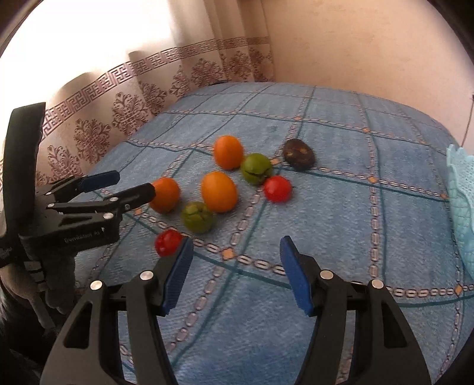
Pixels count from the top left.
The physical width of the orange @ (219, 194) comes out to 3.3cm.
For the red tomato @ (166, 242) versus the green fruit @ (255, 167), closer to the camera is the red tomato.
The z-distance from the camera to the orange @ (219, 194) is 16.8cm.
